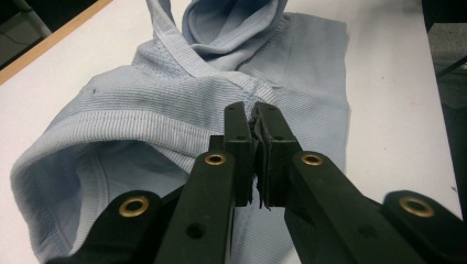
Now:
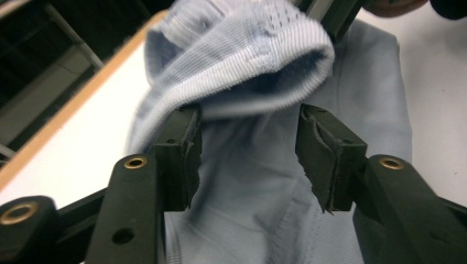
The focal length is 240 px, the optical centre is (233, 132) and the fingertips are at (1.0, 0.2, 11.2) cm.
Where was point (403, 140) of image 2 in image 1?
[341, 113]
